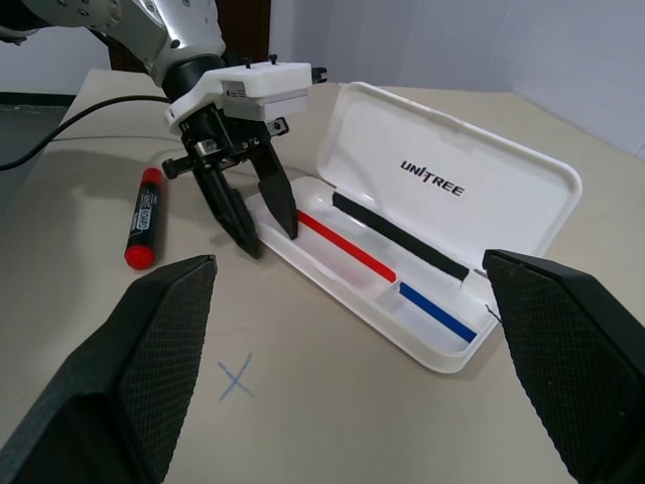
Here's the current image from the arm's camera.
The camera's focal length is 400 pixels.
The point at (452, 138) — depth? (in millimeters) Close to 291 millimeters.
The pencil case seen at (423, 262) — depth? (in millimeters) Close to 307 millimeters.
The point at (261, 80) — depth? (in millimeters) Close to 218 millimeters.
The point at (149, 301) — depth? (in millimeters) Close to 69 millimeters.
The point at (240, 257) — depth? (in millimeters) Close to 292 millimeters.
